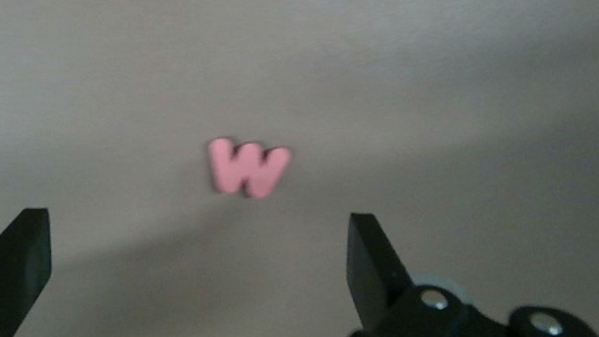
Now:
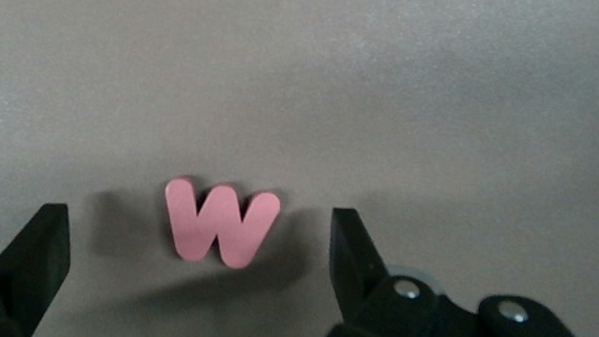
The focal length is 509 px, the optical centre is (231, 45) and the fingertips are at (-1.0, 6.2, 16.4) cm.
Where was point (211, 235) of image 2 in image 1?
[240, 177]
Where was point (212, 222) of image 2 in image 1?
[241, 168]
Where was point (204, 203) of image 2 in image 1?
[236, 154]
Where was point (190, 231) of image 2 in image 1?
[226, 173]
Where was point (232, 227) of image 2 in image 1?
[255, 171]
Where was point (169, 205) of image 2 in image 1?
[211, 156]
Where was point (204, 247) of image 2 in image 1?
[235, 184]
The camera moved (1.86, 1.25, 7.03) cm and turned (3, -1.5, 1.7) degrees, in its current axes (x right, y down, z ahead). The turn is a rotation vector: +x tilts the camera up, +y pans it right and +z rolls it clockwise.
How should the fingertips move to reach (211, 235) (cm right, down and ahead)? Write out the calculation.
Match in image 1: (240, 177)
Lens distortion: small
Without the rotation = (240, 177) rotated by (-3, 1.5, -1.7) degrees = (258, 205)
Disparity in x = 258 - 211 = 47 px
Pixels from centre = 258 - 231 = 27 px
Depth = (focal length × move right - pixels from centre × move ahead) / disparity = (509 × 1.86 - 27 × 7.03) / 47 = (946.74 - 189.81) / 47 = 756.93 / 47 = 16.1 cm
Right of the camera = (x - centre x) × depth / focal length = (211 - 231) × 16.1 / 509 = -0.6 cm
Down from the camera = (y - centre y) × depth / focal length = (235 - 45) × 16.1 / 509 = 6.0 cm
Offset = (right, down, depth) - fingertips = (-0.6, 6.0, 16.1) - (-1.0, 6.2, 16.4) = (0.4, -0.2, -0.3) cm
Would closing now pinch that exact spot? yes
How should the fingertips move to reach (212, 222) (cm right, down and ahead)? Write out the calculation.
Match in image 1: (241, 168)
Lens distortion: small
Without the rotation = (241, 168) rotated by (-3, 1.5, -1.7) degrees = (259, 196)
Disparity in x = 259 - 212 = 47 px
Pixels from centre = 259 - 231 = 28 px
Depth = (focal length × move right - pixels from centre × move ahead) / disparity = (509 × 1.86 - 28 × 7.03) / 47 = (946.74 - 196.84) / 47 = 749.9 / 47 = 16.0 cm
Right of the camera = (x - centre x) × depth / focal length = (212 - 231) × 16.0 / 509 = -0.6 cm
Down from the camera = (y - centre y) × depth / focal length = (222 - 45) × 16.0 / 509 = 5.6 cm
Offset = (right, down, depth) - fingertips = (-0.6, 5.6, 16.0) - (-1.0, 6.2, 16.4) = (0.4, -0.6, -0.4) cm
Would closing now pinch that exact spot? yes
